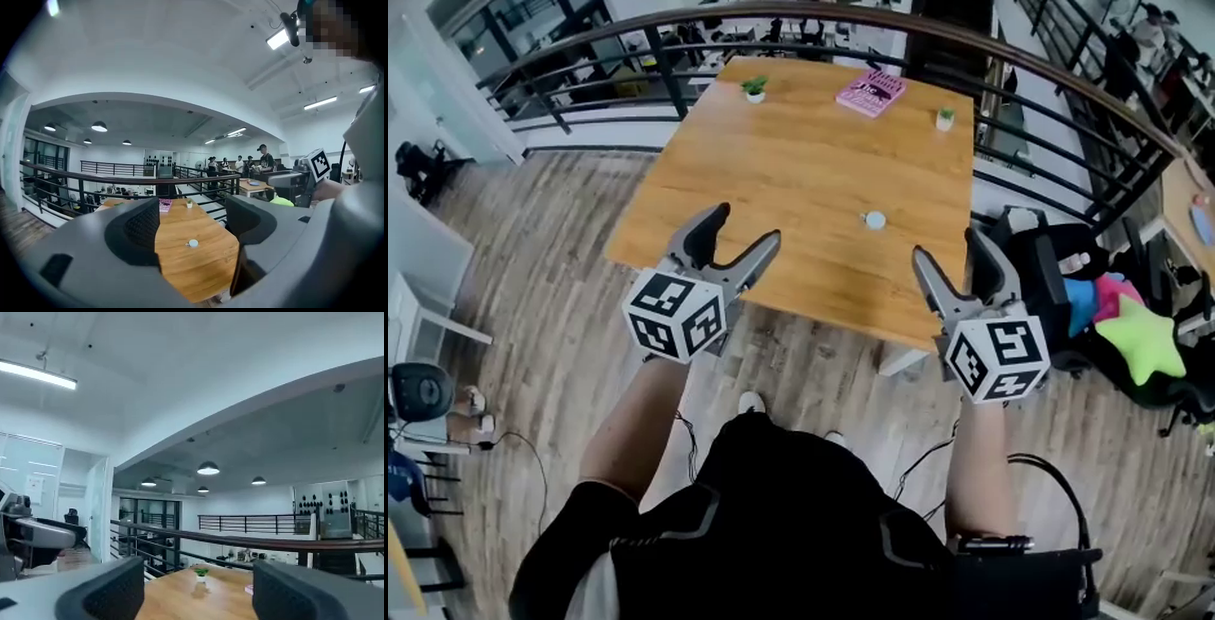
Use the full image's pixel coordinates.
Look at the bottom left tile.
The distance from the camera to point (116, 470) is 11.4 ft.
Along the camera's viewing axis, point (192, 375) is 6.5 ft out.
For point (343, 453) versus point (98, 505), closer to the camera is point (98, 505).
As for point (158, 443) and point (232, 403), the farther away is point (158, 443).
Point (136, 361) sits 8.2 ft from the camera.
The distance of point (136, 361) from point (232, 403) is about 6.9 ft.
